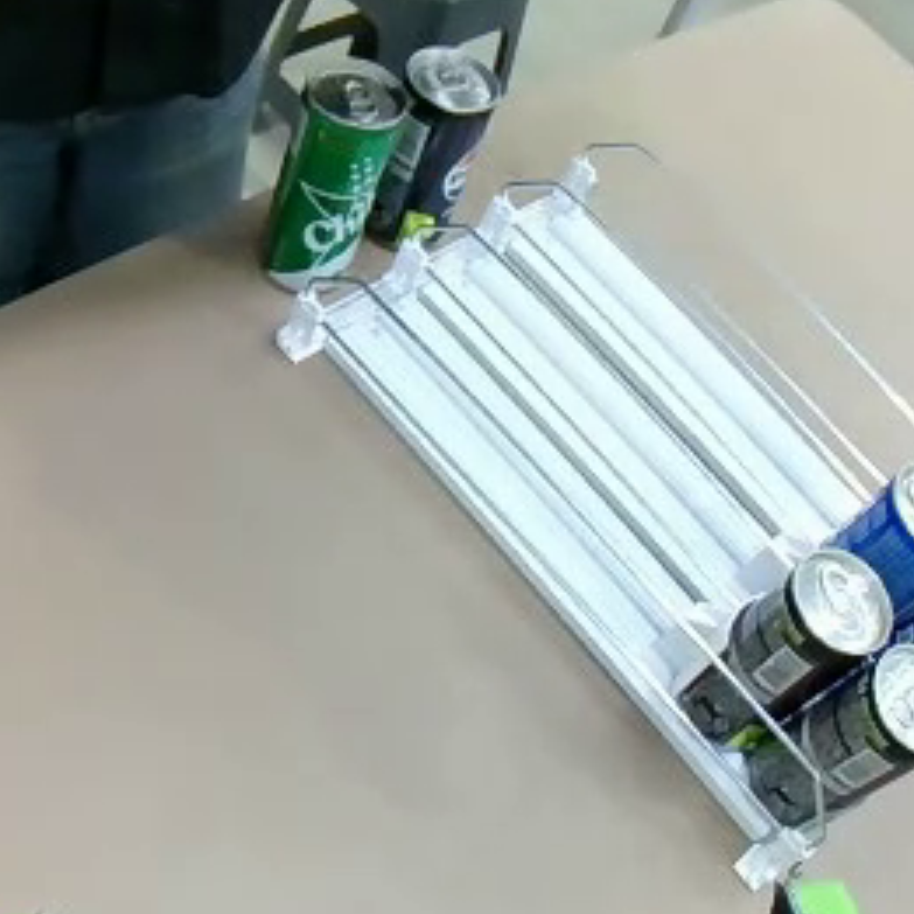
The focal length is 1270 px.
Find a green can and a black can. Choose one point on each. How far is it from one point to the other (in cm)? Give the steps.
Green can: pixel (351, 106), depth ≈ 59.6 cm
Black can: pixel (453, 89), depth ≈ 64.1 cm
Offset in the image plane ≈ 6.2 cm
Depth offset = 64.1 - 59.6 = 4.5 cm
Total distance = √(offset in the image plane² + depth offset²) = √(6.2² + 4.5²) = 7.7 cm
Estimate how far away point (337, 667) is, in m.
0.595
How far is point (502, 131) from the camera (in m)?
0.793
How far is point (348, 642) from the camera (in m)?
0.603
